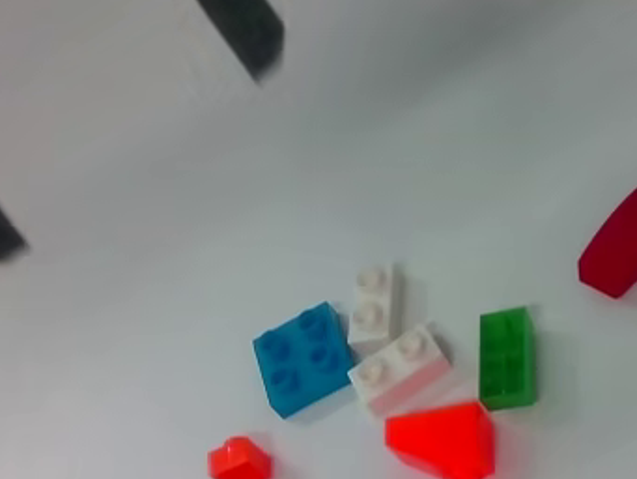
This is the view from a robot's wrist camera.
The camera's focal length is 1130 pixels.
**Tell me the distance between the camera and the point at 574,328. (Unit: millimetres)**
about 359 mm

**Need the farther of the point at 606,100 and the point at 512,457 from the camera.**
the point at 606,100

**Length of the straight line joining the point at 329,448 and the point at 574,328 in millimetres?**
about 91 mm

**distance camera the point at 116,322
(Unit: millimetres)**
about 460 mm

**From the camera, how far is the point at 449,158 in millimetres?**
about 424 mm

**Depth reading at the point at 361,137 in millimetres?**
about 453 mm

